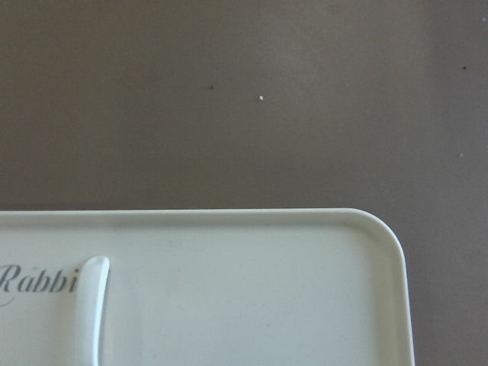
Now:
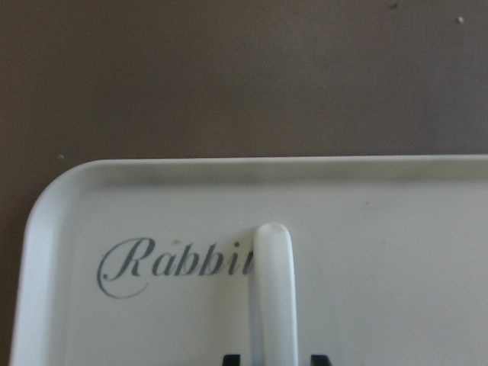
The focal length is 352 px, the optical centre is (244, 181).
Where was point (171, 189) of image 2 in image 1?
[34, 230]
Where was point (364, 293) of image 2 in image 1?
[161, 307]
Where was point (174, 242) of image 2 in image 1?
[34, 268]
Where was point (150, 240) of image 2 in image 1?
[17, 266]
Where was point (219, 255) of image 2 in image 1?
[64, 277]
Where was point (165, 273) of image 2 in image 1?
[26, 290]
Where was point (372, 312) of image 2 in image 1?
[165, 320]
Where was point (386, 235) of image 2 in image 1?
[181, 265]
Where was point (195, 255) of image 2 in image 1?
[47, 277]
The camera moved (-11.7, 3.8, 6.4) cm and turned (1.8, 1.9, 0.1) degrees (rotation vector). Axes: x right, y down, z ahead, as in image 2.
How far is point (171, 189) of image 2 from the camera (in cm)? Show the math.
In image 1: (34, 230)
Lens distortion: small
With the camera's turn undone = (34, 230) rotated by (-1.8, -1.9, -0.1) degrees = (17, 243)
Disparity in x = 17 - 171 = -154 px
Pixels from centre = 17 - 244 = -227 px
Depth = (focal length × move right - pixels from centre × move ahead) / disparity = (352 × (-11.7) - (-227) × 6.4) / (-154) = (-4118.4 - (-1452.8)) / (-154) = -2665.6 / (-154) = 17.3 cm
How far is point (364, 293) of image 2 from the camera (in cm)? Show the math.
In image 1: (161, 307)
Lens distortion: small
With the camera's turn undone = (161, 307) rotated by (-1.8, -1.9, -0.1) degrees = (148, 321)
Disparity in x = 148 - 364 = -216 px
Pixels from centre = 148 - 244 = -96 px
Depth = (focal length × move right - pixels from centre × move ahead) / disparity = (352 × (-11.7) - (-96) × 6.4) / (-216) = (-4118.4 - (-614.4)) / (-216) = -3504 / (-216) = 16.2 cm
